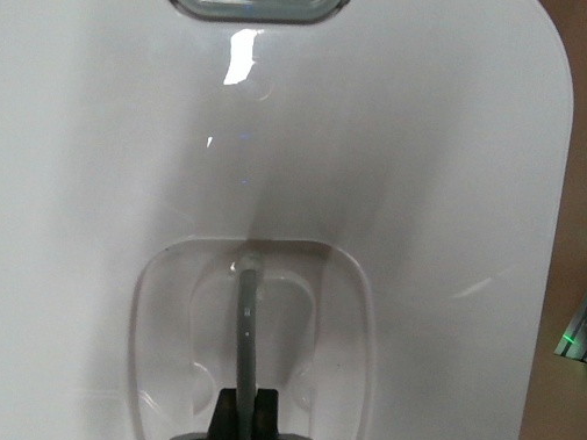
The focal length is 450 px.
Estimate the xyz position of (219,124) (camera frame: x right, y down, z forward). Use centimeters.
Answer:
(-2.8, -3.5, 16.9)

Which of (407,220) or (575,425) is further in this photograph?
(575,425)

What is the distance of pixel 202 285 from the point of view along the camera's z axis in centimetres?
17.9

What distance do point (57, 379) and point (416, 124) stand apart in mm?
176

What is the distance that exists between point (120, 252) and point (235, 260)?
0.151 ft

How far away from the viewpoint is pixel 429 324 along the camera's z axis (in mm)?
195

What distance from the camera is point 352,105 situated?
17.1 centimetres

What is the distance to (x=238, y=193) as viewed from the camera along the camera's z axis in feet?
0.58

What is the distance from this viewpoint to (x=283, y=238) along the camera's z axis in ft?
0.60

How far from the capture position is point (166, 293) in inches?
7.07

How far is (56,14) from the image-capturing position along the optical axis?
0.15 metres

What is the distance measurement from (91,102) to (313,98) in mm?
81

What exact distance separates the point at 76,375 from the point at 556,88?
8.67 inches

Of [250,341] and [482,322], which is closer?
[250,341]

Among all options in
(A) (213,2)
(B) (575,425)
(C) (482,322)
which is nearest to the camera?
(A) (213,2)

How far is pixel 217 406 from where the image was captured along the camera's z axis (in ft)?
0.47

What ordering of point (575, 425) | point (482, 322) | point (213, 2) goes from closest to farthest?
point (213, 2), point (482, 322), point (575, 425)

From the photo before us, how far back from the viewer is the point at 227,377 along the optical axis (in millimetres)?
180

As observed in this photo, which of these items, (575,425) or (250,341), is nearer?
(250,341)

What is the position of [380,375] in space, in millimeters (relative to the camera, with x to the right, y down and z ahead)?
(38, 68, 195)

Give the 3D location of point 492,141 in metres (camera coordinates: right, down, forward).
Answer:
(0.077, -0.030, 0.179)

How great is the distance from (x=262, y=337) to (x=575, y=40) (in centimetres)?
38.6

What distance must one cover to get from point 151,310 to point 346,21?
0.13m
